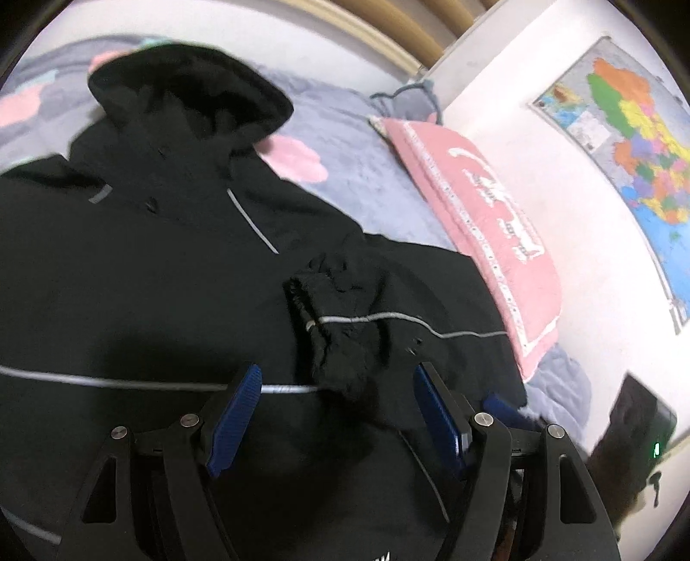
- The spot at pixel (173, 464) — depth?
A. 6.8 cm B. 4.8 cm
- B
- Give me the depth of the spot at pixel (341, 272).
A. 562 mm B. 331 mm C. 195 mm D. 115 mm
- C
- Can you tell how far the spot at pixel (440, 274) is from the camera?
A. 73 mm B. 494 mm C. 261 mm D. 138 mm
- C
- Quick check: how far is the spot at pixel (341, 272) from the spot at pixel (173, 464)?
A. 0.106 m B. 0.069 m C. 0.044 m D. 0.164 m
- D
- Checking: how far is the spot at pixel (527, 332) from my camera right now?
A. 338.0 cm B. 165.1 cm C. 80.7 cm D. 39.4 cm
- D
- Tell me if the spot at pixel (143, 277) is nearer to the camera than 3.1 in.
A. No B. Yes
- A
